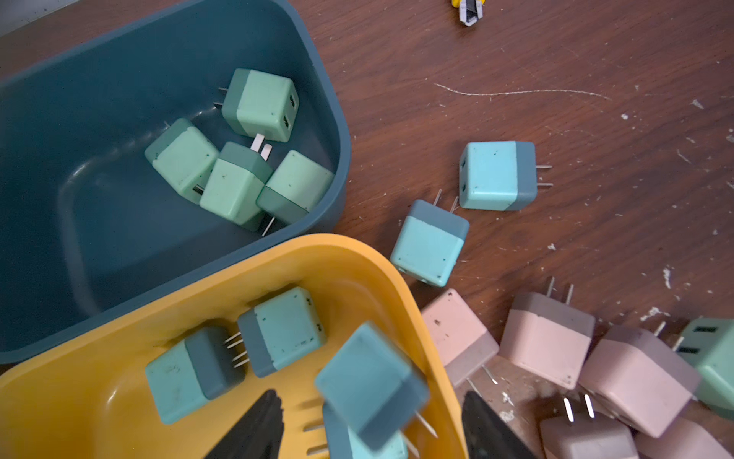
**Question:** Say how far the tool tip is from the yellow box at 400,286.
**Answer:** about 4.8 centimeters

